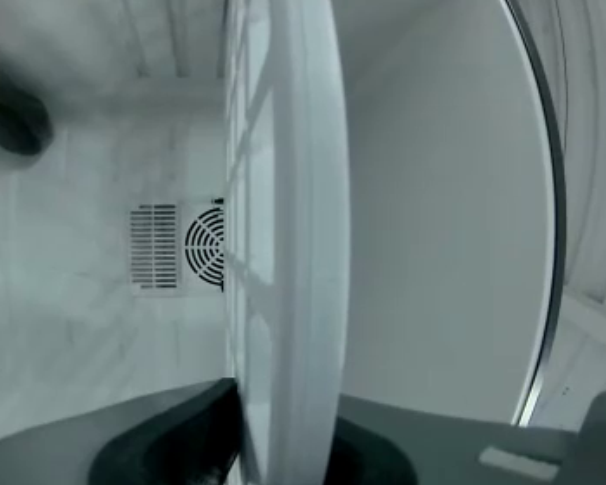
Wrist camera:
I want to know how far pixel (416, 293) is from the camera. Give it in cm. 20.3cm
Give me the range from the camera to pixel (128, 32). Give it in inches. 5.6in
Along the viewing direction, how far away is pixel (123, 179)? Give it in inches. 8.7in
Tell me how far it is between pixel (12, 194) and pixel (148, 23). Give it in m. 0.229m
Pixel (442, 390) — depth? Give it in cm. 17.1cm
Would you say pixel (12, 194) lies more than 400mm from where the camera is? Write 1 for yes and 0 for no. 0
